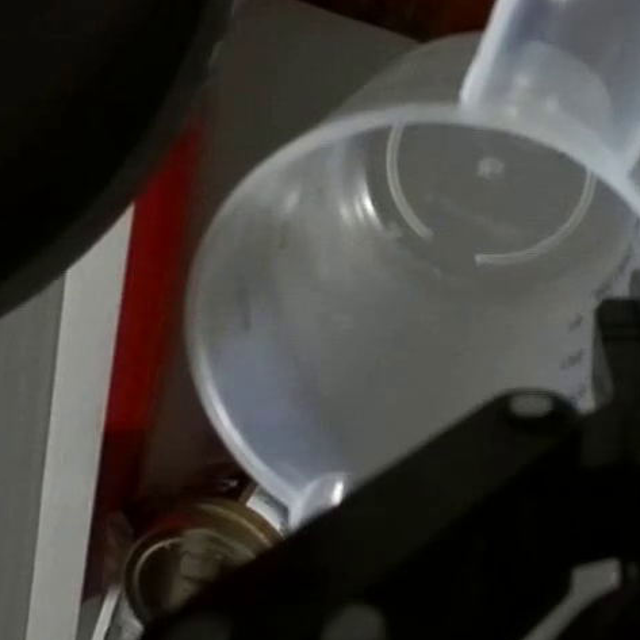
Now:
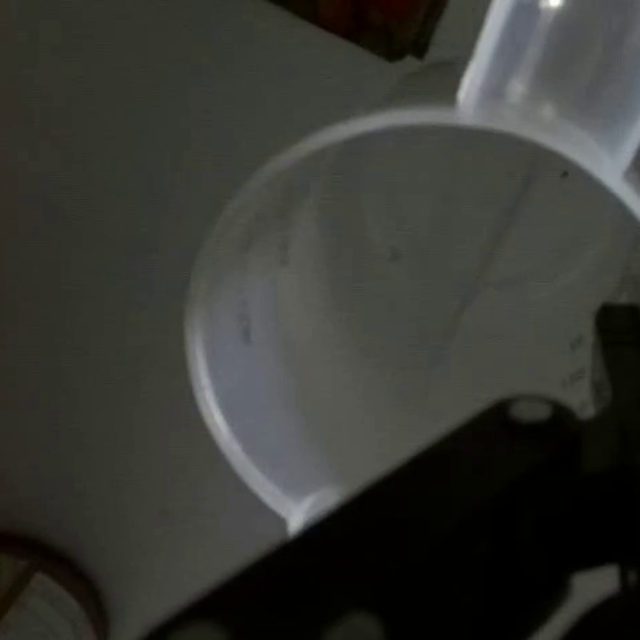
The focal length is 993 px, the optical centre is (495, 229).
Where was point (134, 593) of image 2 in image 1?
hidden
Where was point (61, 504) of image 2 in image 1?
hidden
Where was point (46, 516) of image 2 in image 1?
hidden
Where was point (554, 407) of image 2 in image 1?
on the gripper
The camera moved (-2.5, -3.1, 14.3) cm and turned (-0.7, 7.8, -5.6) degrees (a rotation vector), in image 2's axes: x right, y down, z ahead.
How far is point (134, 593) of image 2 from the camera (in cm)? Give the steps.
Same point in image 1: hidden, so can't triangulate
Estimated depth ≈ 39.7 cm
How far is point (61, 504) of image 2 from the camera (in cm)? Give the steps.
Same point in image 1: hidden, so can't triangulate
Estimated depth ≈ 38.3 cm
